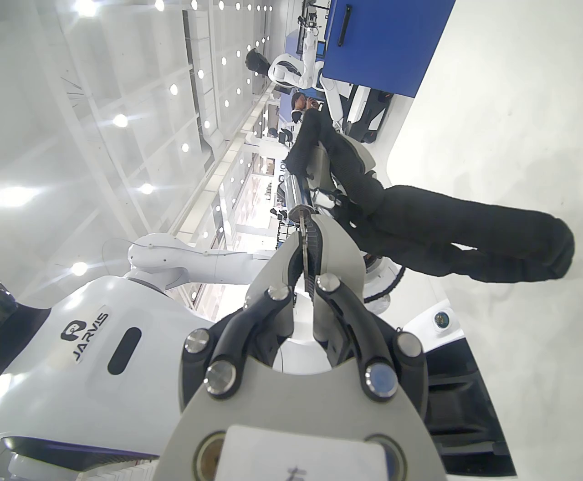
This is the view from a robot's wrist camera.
sensor-to-surface at [250, 209] distance	5.62 m.
sensor-to-surface at [58, 139] distance	2.47 m.
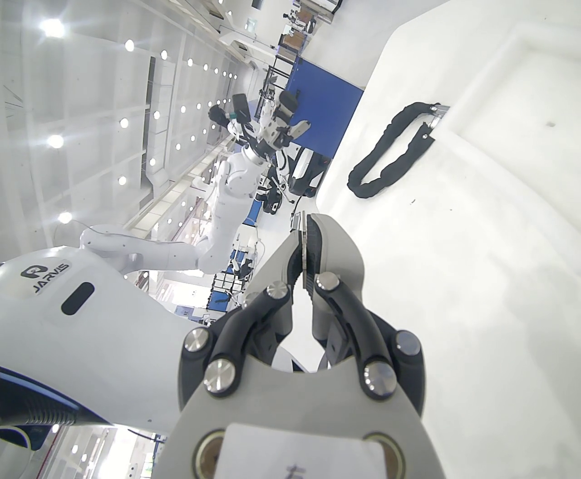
sensor-to-surface at [265, 14] distance	5.13 m.
sensor-to-key at [303, 240] distance	0.12 m.
